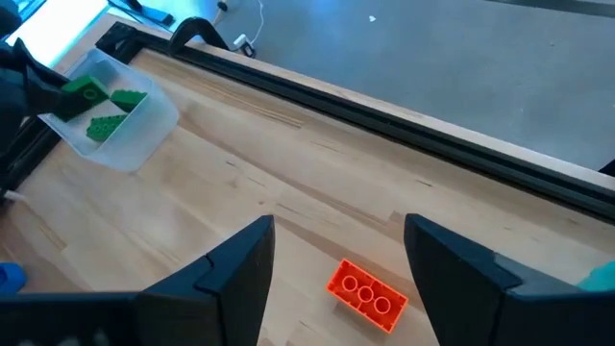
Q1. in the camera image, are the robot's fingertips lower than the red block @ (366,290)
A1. no

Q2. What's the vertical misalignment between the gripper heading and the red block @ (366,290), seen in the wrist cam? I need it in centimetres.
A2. down: 13.7

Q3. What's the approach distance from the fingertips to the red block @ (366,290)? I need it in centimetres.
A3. 12.5

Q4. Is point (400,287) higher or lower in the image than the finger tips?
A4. lower

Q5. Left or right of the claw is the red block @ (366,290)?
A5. right

